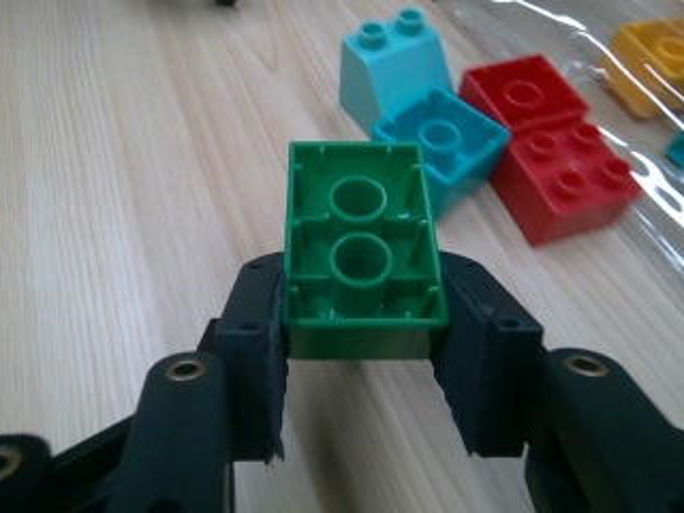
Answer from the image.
I want to know how far the green brick at (360, 242) is from the spot at pixel (379, 332). I need it in millimeters.

18 millimetres

Compare the green brick at (360, 242) with the spot at pixel (653, 289): which one is closer to the camera?

the green brick at (360, 242)

what is distance of the spot at pixel (514, 240) to the camera
I need it in millimeters.

155 millimetres

Which one is closer to the lens, the spot at pixel (30, 54) or the spot at pixel (379, 332), in this image?

the spot at pixel (379, 332)

Q: distance between the spot at pixel (377, 246) and the spot at pixel (422, 244)? I need it in millimeters.

10 millimetres

Find the depth of the spot at pixel (422, 244). I need it in millimeters.

94 millimetres

